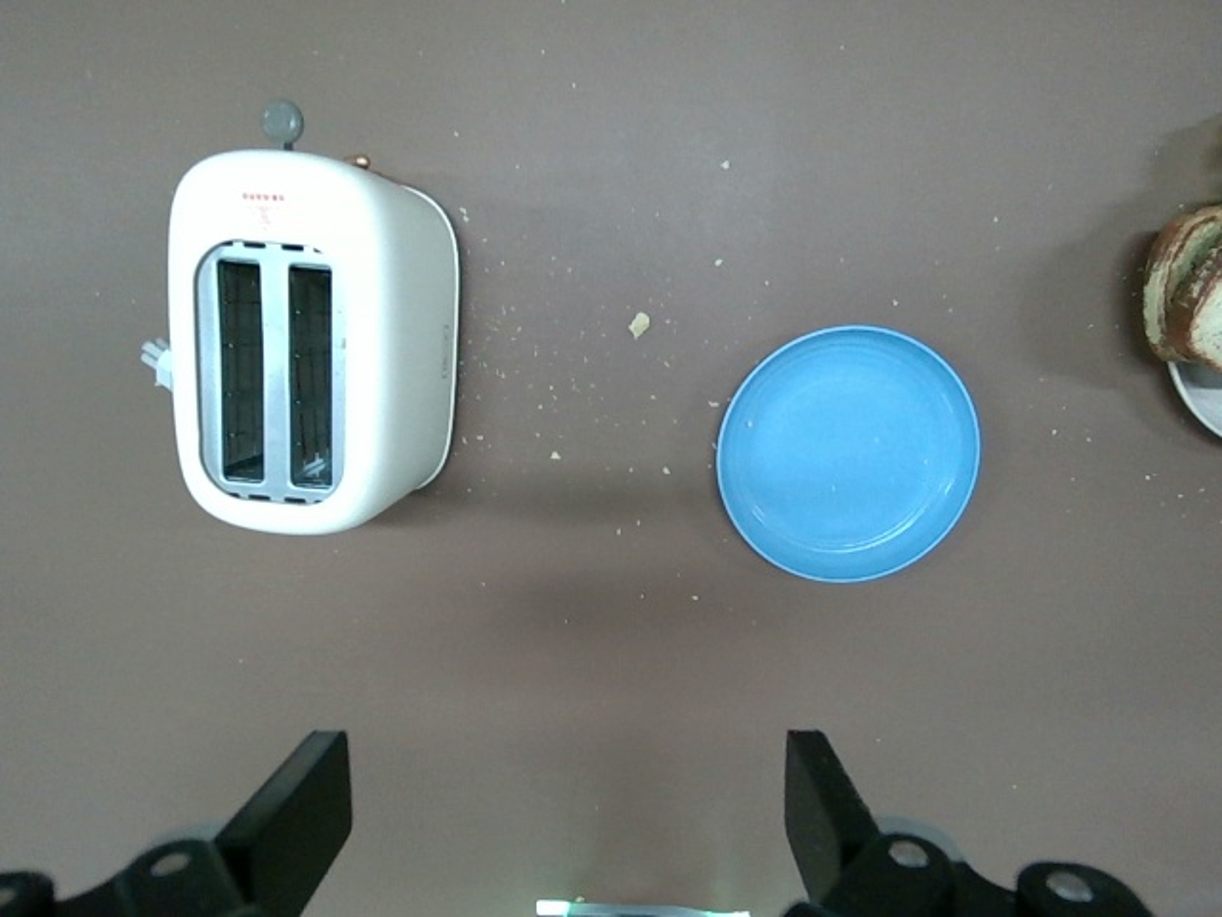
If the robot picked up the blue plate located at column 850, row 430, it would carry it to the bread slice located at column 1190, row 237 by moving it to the right in the frame.
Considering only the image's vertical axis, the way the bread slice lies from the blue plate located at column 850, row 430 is up.
